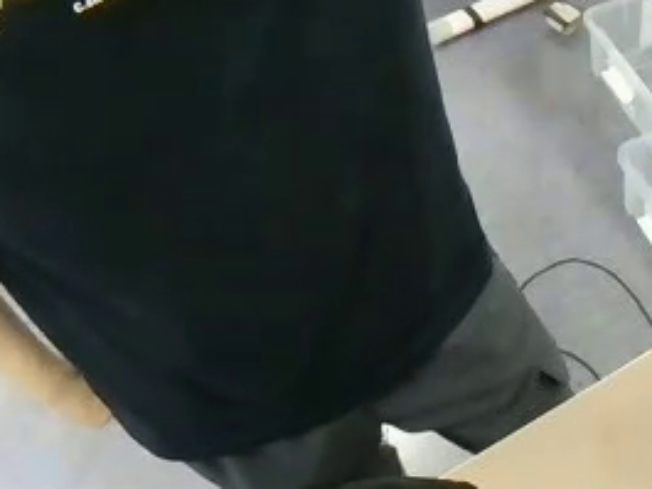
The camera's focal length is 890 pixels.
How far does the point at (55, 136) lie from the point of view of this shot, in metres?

Looks like 0.44m.

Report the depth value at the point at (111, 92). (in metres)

Close to 0.43m.

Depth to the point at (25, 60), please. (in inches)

Approximately 16in.

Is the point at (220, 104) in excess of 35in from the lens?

no

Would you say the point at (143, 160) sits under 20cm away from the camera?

no

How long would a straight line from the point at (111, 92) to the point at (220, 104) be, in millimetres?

It's about 62mm.

